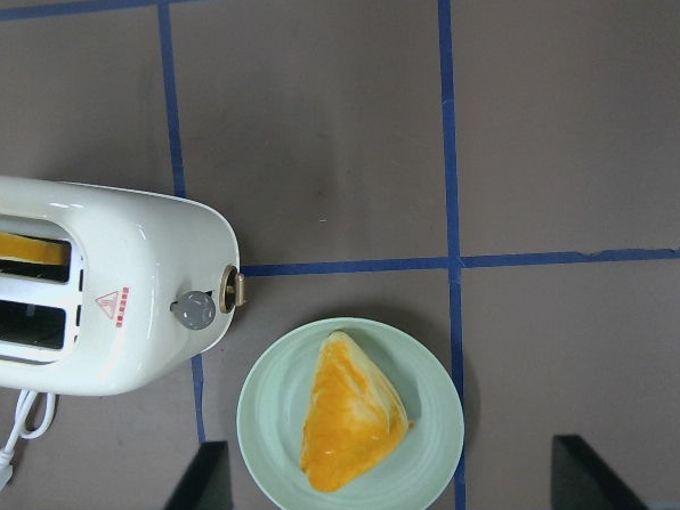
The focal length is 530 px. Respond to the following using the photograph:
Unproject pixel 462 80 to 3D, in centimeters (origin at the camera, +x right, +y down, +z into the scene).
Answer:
(10.2, -14.5, 44.1)

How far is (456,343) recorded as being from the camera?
0.468 meters

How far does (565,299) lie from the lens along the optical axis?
1.492 ft

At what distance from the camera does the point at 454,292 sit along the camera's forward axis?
0.463 metres

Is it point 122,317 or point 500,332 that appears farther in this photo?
point 500,332

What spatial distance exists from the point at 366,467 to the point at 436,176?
0.257m

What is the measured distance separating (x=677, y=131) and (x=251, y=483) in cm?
48.7

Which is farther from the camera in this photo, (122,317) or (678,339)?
(678,339)

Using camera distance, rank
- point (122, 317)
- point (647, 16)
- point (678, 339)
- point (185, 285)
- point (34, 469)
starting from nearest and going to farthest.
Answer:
point (122, 317)
point (185, 285)
point (647, 16)
point (678, 339)
point (34, 469)

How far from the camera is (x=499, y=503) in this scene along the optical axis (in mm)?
482

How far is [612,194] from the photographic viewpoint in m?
0.440

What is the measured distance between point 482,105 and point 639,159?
13.7cm

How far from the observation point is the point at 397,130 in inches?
17.78

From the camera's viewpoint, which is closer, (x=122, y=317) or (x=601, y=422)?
(x=122, y=317)

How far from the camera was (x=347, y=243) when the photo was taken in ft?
1.534

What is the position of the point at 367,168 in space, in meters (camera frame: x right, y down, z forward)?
(0.024, -0.075, 0.458)

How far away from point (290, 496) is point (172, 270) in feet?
0.883

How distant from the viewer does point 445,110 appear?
0.446 meters

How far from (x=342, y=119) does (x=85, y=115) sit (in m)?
0.231

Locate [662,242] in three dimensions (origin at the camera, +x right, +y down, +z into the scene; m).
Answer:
(0.271, -0.011, 0.441)

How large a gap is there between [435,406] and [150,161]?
1.096 feet

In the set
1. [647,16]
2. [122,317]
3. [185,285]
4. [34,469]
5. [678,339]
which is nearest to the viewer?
[122,317]

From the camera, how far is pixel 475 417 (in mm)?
475
